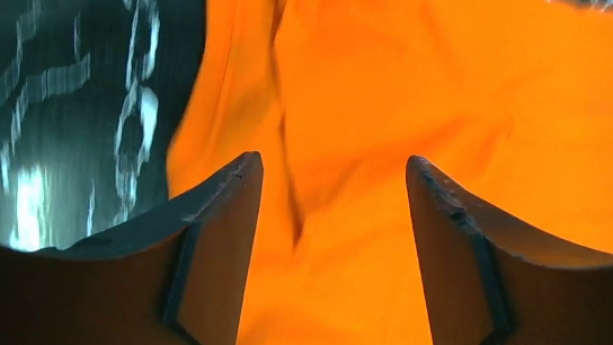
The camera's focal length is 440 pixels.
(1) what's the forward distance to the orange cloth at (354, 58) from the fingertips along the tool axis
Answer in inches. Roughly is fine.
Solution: 5 inches
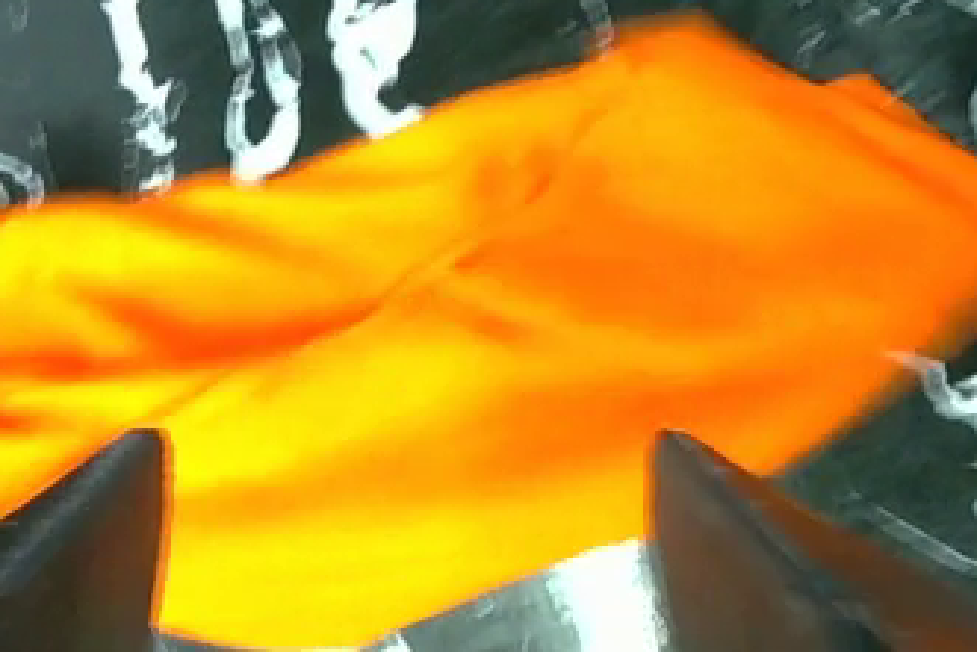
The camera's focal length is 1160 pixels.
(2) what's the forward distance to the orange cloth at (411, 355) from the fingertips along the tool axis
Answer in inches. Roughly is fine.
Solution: 3 inches
